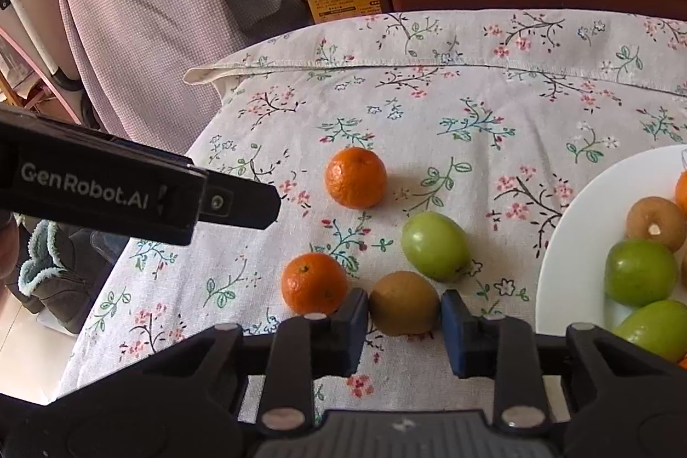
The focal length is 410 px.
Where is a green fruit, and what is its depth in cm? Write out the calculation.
Pixel: (434, 244)
Edge pixels: (408, 219), (463, 274)
Apparent size = sqrt((463 - 408)**2 + (274 - 219)**2) = 78 px
Physical size ~ 3.5 cm
Depth = focal length * physical size / apparent size = 410 * 3.5 / 78 = 18.4 cm
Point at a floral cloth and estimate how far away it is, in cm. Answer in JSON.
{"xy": [463, 98], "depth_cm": 27.5}
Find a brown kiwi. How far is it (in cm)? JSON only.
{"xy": [404, 302], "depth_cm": 13.9}
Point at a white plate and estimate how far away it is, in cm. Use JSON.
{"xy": [573, 273], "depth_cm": 16.3}
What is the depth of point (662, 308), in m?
0.13
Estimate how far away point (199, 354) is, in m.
0.08
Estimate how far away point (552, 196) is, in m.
0.20
